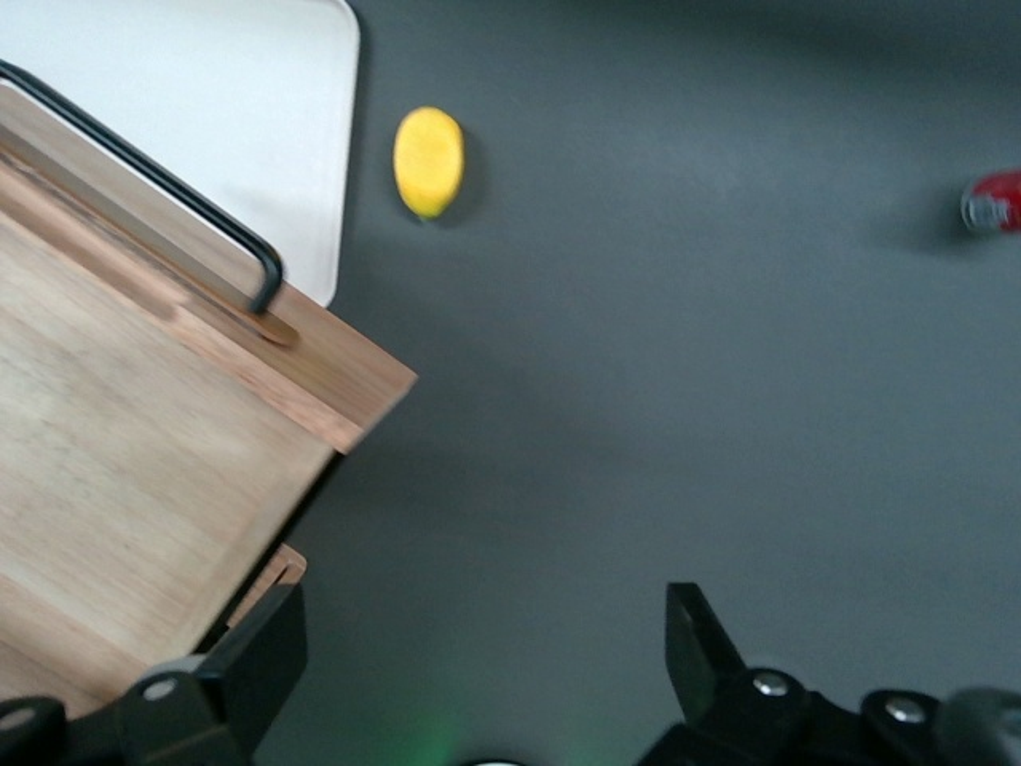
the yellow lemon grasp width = 5 cm
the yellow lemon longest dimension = 8 cm
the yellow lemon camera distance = 48 cm
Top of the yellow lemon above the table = 4 cm
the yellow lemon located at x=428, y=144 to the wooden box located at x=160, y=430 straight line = 28 cm
